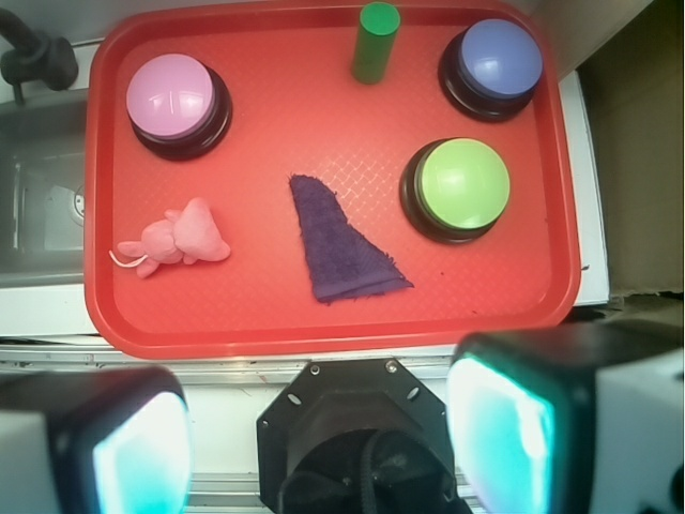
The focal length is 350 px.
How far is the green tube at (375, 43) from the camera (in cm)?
26.3
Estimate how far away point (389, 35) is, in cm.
24.6
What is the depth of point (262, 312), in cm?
28.9
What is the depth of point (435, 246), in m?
0.295
